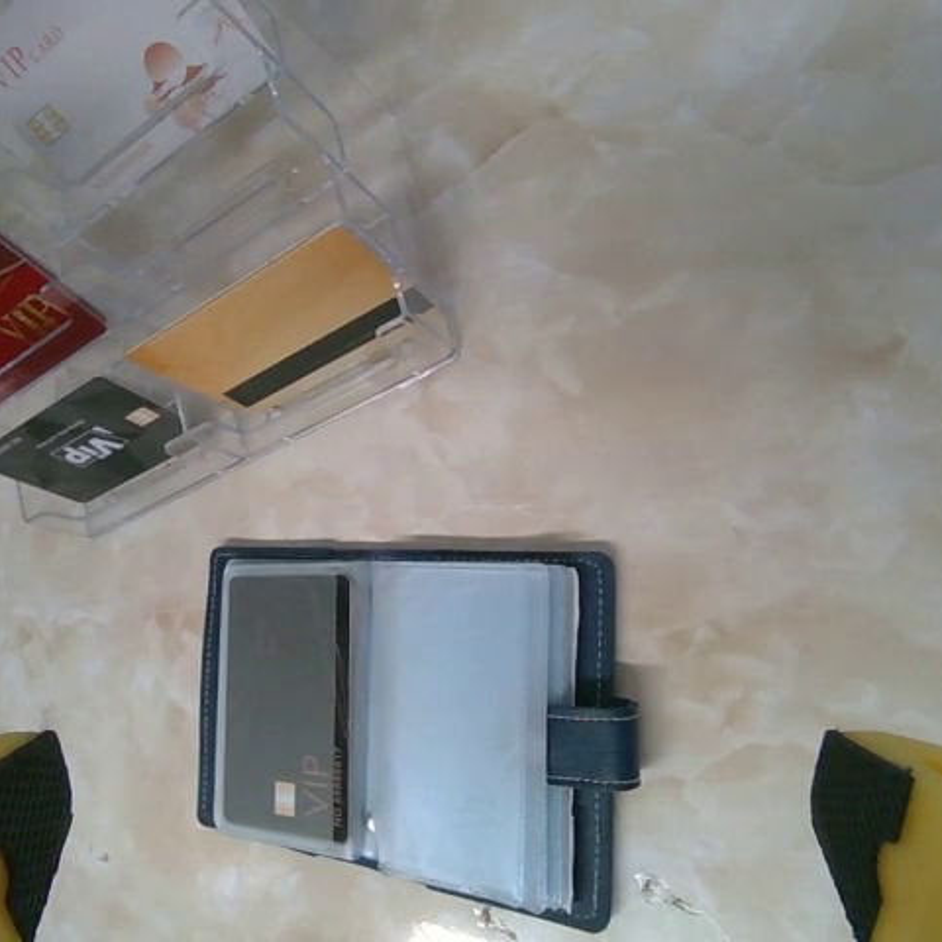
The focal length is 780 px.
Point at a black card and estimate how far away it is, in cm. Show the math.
Location: (287, 658)
Endpoints: (285, 575), (285, 833)
Apparent size = 833 - 575 = 258 px
Physical size ~ 8.6 cm
Depth = focal length * physical size / apparent size = 780 * 8.6 / 258 = 26.0 cm
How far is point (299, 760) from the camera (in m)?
0.259
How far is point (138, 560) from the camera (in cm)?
32.8
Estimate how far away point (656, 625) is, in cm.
21.6
